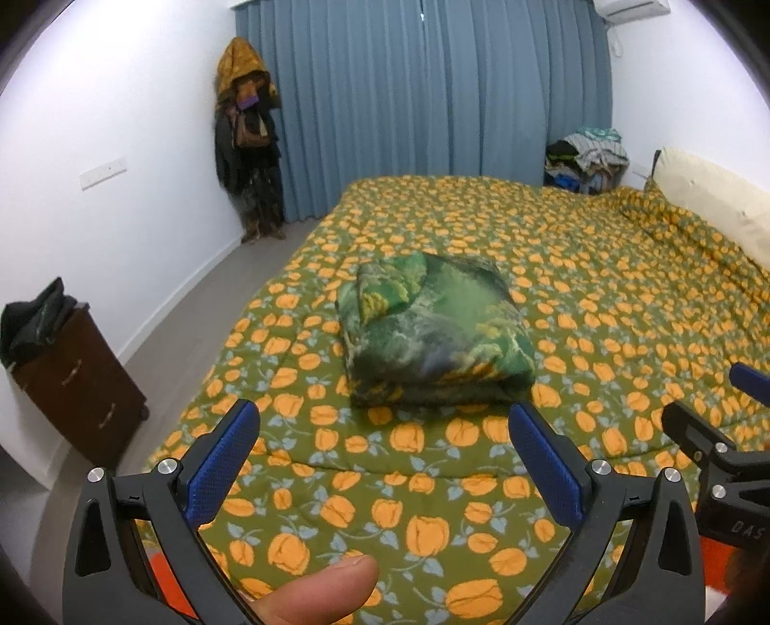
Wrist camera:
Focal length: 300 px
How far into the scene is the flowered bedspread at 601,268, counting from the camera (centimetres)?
72.9 centimetres.
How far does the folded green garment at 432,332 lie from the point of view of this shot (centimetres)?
36.2 centimetres.
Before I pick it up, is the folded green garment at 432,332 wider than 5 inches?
Yes.
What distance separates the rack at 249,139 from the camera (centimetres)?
169.3 centimetres.
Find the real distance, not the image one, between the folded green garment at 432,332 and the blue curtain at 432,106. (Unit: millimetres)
2284 millimetres.
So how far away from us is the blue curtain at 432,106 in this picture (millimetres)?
1877 millimetres.
